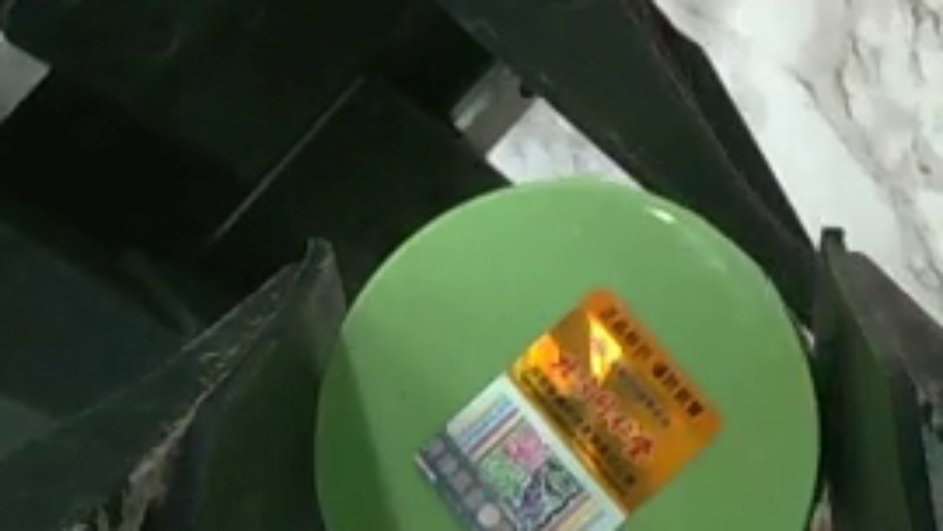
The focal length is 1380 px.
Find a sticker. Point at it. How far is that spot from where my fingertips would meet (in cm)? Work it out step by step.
Where the fingertips would meet: pixel (582, 287), depth ≈ 14.9 cm
Sticker: pixel (571, 445), depth ≈ 12.9 cm
Forward = object depth − fingertip depth = 12.9 − 14.9 = -2.0 cm
Right of the fingertips ≈ 0.0 cm
Down from the fingertips ≈ 1.2 cm
Total distance = √(forward² + right² + down²) = √((-2.0)² + 0.0² + 1.2²) = 2.3 cm
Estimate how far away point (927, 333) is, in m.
0.115
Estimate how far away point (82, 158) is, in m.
0.177
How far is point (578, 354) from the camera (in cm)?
13.1
